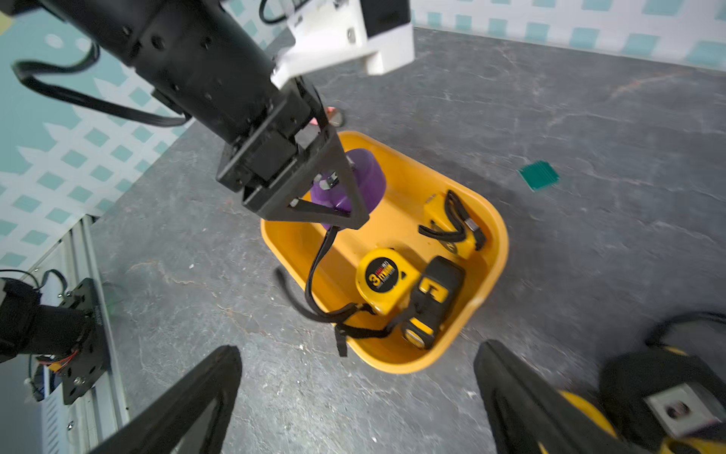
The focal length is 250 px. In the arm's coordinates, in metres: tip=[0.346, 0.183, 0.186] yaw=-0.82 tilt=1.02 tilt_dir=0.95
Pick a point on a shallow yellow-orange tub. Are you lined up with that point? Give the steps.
Shallow yellow-orange tub: at (399, 233)
Going straight down, the gripper lands at: (406, 371)
Offset right in the image ≈ -0.005 m
Offset up in the image ≈ 0.138 m
Image right, in the arm's axes = (cos(yaw), sin(yaw)) = (cos(-0.82), sin(-0.82)) = (0.682, -0.731)
Image up, in the arm's axes = (-sin(yaw), cos(yaw)) = (0.731, 0.682)
Move = offset right · image right + offset up · image up = -0.005 · (0.682, -0.731) + 0.138 · (0.731, 0.682) = (0.097, 0.098) m
Goal = tip + move = (0.346, 0.183) + (0.097, 0.098) = (0.443, 0.281) m
Length of the move = √(0.097² + 0.098²) = 0.138 m
Lined up (within 0.02 m)? 0.138 ≥ 0.02, so no
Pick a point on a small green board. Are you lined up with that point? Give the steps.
Small green board: at (538, 174)
Going straight down, the gripper lands at: (406, 371)
Offset right in the image ≈ 0.154 m
Offset up in the image ≈ 0.179 m
Image right, in the arm's axes = (cos(yaw), sin(yaw)) = (cos(-0.82), sin(-0.82)) = (0.682, -0.731)
Image up, in the arm's axes = (-sin(yaw), cos(yaw)) = (0.731, 0.682)
Move = offset right · image right + offset up · image up = 0.154 · (0.682, -0.731) + 0.179 · (0.731, 0.682) = (0.236, 0.010) m
Goal = tip + move = (0.346, 0.183) + (0.236, 0.010) = (0.582, 0.193) m
Length of the move = √(0.236² + 0.010²) = 0.236 m
Lined up (within 0.02 m)? 0.236 ≥ 0.02, so no
